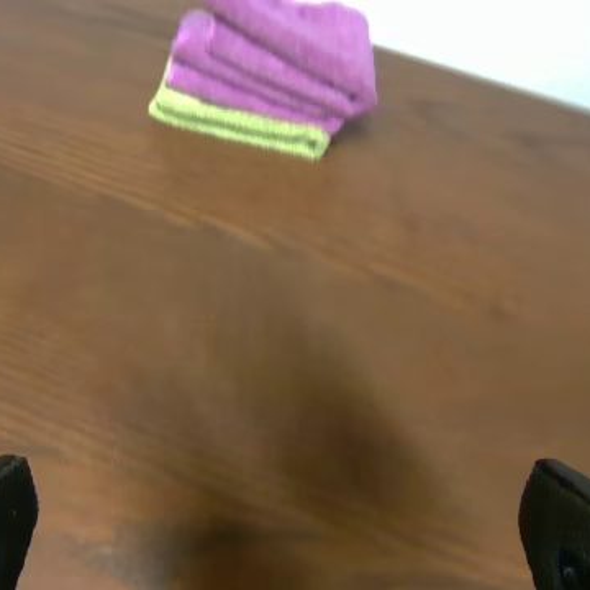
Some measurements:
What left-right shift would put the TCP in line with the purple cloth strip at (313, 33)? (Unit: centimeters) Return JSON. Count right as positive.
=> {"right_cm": 3.2}
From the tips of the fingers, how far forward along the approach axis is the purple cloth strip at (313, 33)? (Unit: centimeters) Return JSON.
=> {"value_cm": 39.5}
